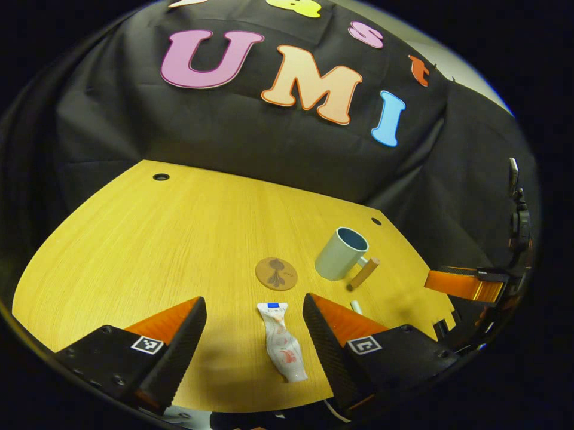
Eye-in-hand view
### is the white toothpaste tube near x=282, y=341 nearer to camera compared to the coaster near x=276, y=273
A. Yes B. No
A

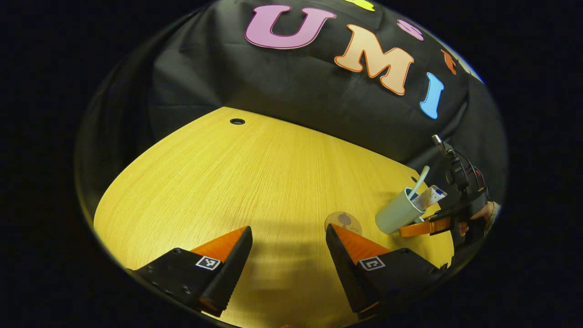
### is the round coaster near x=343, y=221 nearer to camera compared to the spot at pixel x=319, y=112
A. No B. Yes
B

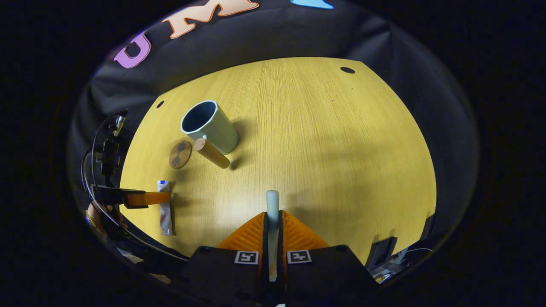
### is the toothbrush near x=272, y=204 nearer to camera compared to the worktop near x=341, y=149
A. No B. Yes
B

